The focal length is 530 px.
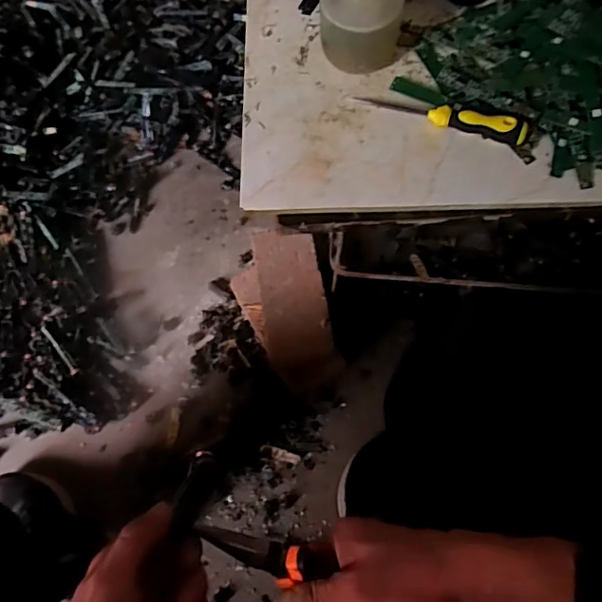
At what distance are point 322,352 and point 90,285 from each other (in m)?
0.412

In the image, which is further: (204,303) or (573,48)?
(204,303)

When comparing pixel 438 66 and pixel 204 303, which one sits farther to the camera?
pixel 204 303

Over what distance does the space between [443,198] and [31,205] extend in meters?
0.706

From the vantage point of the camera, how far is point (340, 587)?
30.8 centimetres

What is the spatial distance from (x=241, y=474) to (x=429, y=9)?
2.074 feet

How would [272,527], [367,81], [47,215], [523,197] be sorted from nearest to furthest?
[523,197] → [367,81] → [272,527] → [47,215]

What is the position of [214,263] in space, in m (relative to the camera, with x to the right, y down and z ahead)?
(-0.148, -0.064, 0.902)

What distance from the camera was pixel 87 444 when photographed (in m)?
0.788

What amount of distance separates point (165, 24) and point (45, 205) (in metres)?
0.436

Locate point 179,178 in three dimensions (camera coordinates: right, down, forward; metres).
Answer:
(-0.216, -0.218, 0.946)

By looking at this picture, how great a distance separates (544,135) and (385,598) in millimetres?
394

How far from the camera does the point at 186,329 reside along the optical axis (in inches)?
33.43

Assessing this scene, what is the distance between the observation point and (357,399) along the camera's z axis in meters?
0.820

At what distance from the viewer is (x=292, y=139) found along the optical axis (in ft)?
1.554

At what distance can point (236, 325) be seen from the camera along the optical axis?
2.803 ft

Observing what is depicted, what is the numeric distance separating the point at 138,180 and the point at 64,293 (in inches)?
9.40

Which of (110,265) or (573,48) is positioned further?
(110,265)

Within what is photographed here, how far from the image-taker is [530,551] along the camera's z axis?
11.62 inches

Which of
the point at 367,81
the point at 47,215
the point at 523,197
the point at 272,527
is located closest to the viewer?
the point at 523,197

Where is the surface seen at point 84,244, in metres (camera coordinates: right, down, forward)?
(-0.364, -0.095, 0.894)

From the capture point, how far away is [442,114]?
466mm

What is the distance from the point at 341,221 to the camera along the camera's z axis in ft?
1.513
